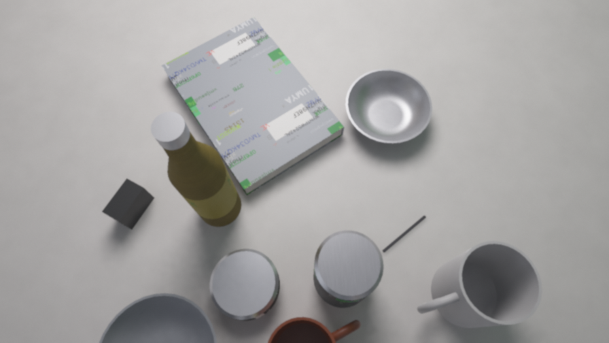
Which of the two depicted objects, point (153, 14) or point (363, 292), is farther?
point (153, 14)

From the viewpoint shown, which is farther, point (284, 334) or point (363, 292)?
point (284, 334)

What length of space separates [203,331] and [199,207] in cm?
15.1

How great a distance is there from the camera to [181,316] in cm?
51.2

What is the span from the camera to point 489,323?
0.43m

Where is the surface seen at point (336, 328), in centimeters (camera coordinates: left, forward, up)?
(-3.9, 51.5, -19.6)

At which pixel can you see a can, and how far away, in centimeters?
(245, 284), 50.2 centimeters

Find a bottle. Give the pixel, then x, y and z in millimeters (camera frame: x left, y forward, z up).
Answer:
[197,171], at (109, 418, 0)

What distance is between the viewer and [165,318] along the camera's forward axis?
0.51 meters

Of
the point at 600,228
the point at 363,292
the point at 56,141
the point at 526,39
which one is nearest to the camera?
the point at 363,292

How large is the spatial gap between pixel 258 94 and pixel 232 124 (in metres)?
0.06

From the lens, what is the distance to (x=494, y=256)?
48.6cm

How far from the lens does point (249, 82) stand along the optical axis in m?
0.62

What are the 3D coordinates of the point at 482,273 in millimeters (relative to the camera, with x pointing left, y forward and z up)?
(-231, 535, -132)

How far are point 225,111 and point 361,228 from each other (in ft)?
0.85

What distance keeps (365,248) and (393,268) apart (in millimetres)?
121

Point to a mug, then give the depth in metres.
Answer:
(310,331), 0.510 metres

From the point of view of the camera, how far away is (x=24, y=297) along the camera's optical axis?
21.01 inches

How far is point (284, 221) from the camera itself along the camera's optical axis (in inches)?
22.37

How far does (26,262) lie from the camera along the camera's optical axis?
1.807 feet
